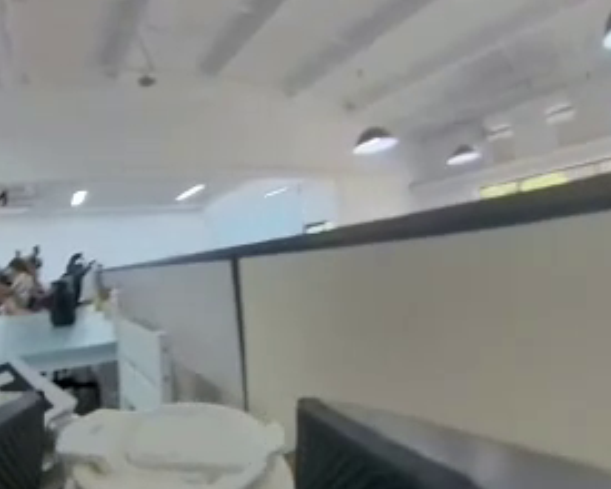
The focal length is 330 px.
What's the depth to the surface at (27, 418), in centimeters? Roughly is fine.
6 centimeters
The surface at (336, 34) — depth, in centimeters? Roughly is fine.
387 centimeters
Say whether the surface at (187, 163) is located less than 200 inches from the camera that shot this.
yep
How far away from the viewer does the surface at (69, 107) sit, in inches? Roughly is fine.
125 inches
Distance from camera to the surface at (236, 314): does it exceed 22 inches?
yep
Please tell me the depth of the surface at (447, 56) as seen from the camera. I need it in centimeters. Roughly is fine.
431 centimeters
